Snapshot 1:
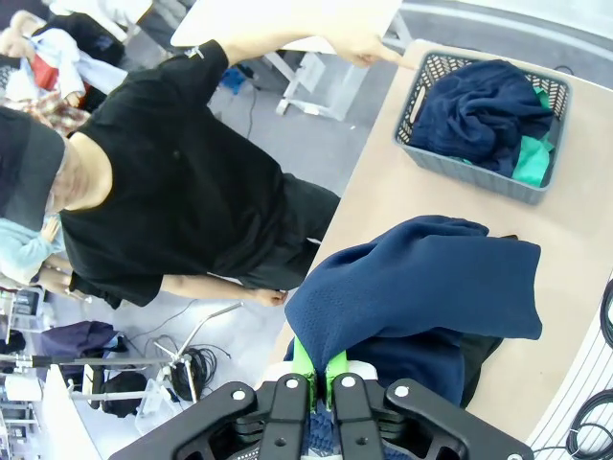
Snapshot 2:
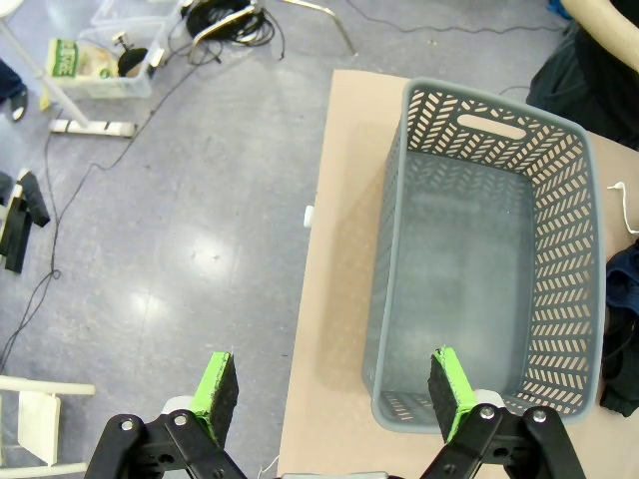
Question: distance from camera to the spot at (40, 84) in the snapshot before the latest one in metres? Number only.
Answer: 1.50

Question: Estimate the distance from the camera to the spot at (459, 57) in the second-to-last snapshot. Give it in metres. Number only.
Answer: 0.56

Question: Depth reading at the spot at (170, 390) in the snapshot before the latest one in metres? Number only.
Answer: 2.14

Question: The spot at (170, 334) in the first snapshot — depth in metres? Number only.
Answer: 2.29

